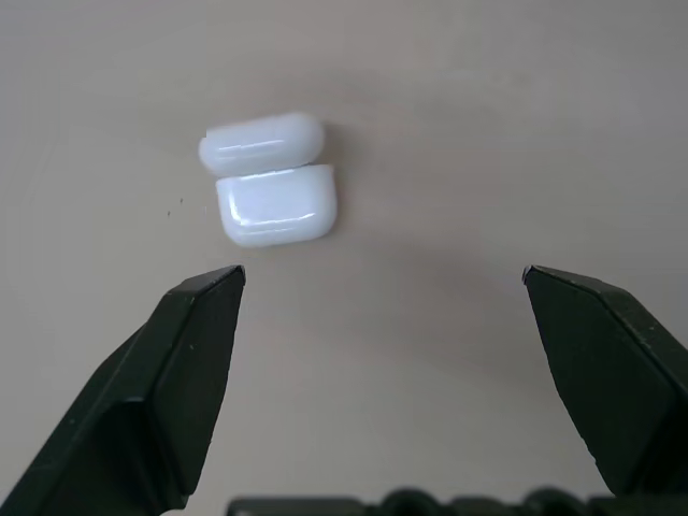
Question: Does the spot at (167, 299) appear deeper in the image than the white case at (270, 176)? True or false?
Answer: False.

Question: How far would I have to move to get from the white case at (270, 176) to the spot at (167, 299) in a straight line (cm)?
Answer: 10.2

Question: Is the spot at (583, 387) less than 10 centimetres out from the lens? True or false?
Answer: True.

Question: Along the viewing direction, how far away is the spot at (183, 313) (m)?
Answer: 0.070

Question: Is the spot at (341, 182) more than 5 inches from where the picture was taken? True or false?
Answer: True.

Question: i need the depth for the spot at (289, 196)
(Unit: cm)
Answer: 16.8

